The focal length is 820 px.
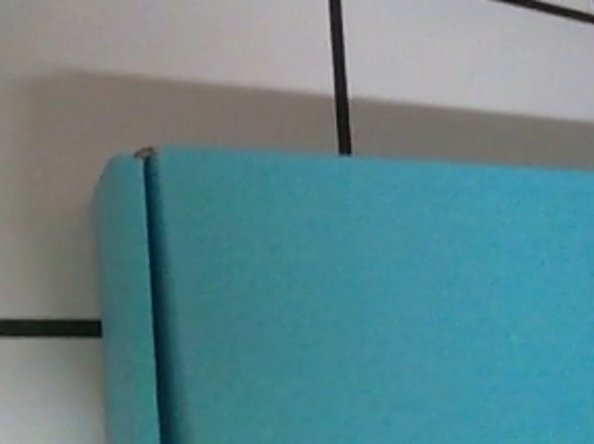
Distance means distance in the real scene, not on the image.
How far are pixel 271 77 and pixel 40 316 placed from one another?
8.1 centimetres

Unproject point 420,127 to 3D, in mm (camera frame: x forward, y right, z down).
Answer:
(223, 33, -25)

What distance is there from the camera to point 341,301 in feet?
0.546

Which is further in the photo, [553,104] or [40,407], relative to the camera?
[553,104]

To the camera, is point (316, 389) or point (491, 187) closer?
point (316, 389)

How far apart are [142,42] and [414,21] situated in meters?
0.080

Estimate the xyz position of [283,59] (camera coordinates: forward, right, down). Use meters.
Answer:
(0.208, -0.003, -0.040)

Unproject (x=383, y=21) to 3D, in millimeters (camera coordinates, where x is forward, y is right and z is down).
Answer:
(226, 23, -54)

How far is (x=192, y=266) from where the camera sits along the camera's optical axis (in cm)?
15.4

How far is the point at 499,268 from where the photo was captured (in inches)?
7.34

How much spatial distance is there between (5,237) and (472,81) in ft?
0.448

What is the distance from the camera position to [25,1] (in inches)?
7.07

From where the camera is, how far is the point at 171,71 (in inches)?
7.56

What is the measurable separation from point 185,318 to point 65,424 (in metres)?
0.036

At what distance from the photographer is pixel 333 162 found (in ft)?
0.573

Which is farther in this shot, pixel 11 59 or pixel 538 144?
pixel 538 144

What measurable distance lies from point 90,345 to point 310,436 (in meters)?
0.050

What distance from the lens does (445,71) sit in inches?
9.14

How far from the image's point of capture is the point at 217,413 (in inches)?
5.83

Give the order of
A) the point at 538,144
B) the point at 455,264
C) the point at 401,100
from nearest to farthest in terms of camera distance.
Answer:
the point at 455,264
the point at 401,100
the point at 538,144

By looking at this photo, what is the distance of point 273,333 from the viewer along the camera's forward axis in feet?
0.517

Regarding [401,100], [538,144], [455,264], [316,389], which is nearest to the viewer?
[316,389]

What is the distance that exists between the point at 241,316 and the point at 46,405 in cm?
4.4
